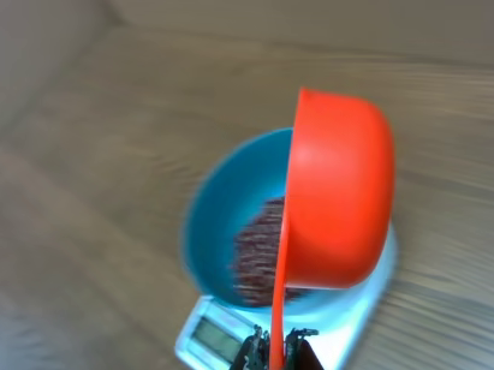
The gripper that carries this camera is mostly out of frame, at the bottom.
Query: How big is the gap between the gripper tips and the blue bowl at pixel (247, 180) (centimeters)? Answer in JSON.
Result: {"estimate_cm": 29.3}
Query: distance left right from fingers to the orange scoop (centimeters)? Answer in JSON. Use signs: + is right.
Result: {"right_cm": 1.2}
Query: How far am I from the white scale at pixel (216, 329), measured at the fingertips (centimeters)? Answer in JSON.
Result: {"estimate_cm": 29.5}
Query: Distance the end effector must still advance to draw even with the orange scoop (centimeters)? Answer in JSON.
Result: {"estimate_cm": 1.1}
